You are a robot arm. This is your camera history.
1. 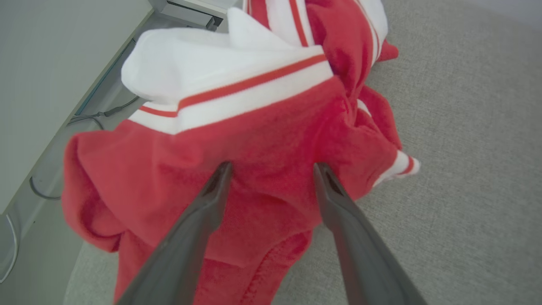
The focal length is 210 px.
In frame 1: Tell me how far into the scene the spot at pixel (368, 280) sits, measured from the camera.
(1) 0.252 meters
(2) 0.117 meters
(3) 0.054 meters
3
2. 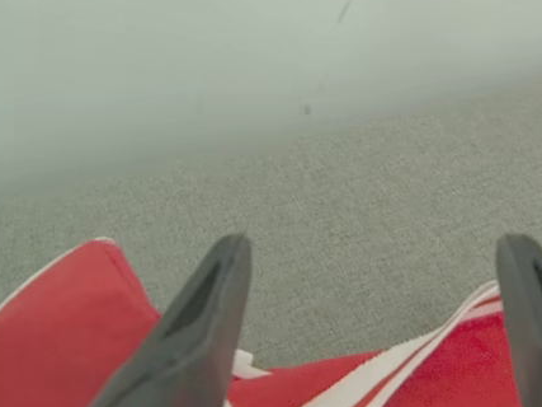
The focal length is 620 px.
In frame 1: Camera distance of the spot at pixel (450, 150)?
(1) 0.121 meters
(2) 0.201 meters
1
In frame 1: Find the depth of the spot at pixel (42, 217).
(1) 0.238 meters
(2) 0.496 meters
2
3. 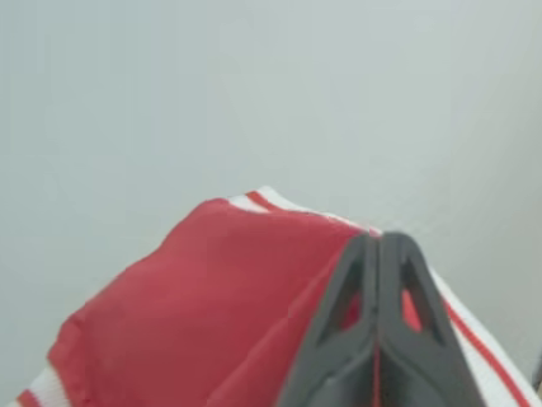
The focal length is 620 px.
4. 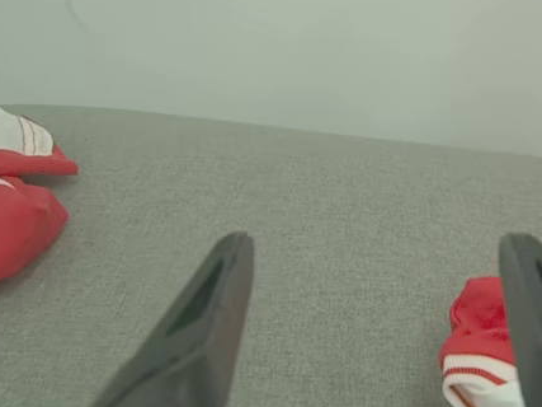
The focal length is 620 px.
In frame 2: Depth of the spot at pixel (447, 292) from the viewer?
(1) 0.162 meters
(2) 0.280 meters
2
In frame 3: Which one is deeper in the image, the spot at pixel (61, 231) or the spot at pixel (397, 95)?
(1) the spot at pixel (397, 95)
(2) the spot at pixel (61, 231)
1
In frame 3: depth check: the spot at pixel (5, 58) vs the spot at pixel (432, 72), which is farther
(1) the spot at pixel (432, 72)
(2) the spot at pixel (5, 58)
1
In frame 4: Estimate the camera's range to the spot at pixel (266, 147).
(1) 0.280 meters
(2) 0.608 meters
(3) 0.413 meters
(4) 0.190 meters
3
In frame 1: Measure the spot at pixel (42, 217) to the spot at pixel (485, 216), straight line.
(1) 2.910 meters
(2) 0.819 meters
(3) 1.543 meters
2
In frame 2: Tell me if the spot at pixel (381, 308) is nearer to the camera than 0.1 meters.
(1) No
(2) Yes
1
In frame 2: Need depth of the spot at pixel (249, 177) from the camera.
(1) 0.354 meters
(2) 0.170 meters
1
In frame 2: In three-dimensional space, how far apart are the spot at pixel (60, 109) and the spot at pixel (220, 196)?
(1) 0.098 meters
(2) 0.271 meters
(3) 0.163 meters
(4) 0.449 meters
3
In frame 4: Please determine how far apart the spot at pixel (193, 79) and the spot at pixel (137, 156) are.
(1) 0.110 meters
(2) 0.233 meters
2
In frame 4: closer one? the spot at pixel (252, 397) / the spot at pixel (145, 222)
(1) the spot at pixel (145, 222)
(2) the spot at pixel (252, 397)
2
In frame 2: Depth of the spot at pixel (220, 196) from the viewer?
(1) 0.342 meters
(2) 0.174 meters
1
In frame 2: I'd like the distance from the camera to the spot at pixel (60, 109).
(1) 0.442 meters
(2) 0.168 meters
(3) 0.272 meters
1
